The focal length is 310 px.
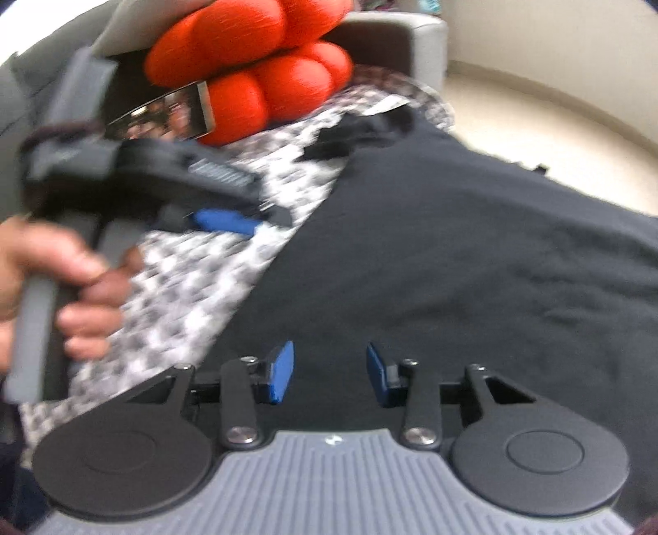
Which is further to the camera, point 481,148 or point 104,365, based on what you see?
point 481,148

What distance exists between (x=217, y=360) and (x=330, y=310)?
9.3cm

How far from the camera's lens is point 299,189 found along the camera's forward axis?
1.021ft

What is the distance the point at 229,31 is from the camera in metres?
0.30

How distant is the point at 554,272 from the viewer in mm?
209

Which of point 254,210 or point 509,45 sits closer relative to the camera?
point 254,210

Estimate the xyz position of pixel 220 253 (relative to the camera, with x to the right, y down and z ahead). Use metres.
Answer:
(-0.106, -0.019, 0.281)

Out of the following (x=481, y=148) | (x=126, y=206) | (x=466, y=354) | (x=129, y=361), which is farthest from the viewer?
(x=481, y=148)

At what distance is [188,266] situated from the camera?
28.2cm

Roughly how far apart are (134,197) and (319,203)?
0.590 feet

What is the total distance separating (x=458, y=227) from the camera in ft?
0.83

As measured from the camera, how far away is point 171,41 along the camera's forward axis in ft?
1.04

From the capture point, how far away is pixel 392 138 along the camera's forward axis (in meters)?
0.35

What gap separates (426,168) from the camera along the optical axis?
30.4cm

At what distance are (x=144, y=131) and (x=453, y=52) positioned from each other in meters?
2.09

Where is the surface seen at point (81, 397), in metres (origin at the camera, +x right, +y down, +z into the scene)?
(-0.248, 0.124, 0.210)

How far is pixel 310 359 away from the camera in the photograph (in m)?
0.20

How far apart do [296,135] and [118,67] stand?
0.49 m

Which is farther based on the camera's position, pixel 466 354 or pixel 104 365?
pixel 104 365

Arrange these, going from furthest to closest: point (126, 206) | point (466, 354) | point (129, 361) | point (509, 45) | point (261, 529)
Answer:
point (509, 45) > point (129, 361) > point (466, 354) > point (126, 206) > point (261, 529)

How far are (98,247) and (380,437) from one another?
163 millimetres

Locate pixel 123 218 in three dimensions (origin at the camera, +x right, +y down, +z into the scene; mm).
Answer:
(-113, -30, 138)

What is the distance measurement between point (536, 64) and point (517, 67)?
0.470 feet
